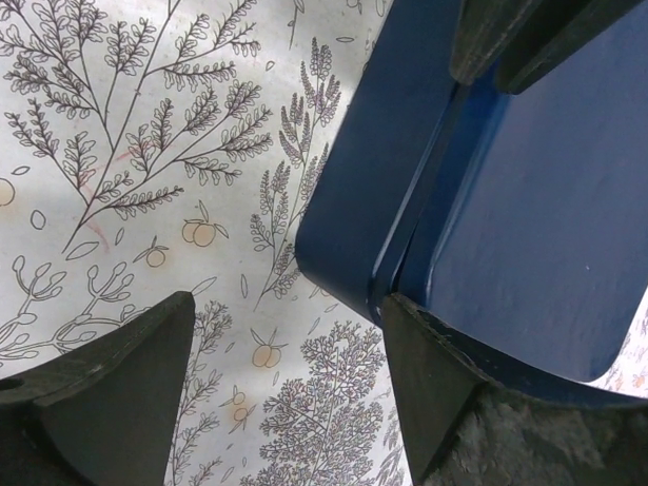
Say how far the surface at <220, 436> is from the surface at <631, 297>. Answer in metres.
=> approx. 0.224 m
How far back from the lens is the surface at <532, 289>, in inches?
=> approx. 7.3 in
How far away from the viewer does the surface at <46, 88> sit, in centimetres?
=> approx. 13.2 cm
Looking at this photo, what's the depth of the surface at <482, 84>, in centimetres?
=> approx. 14.8 cm
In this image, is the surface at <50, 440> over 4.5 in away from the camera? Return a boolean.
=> false
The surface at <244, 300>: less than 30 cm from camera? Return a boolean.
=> true
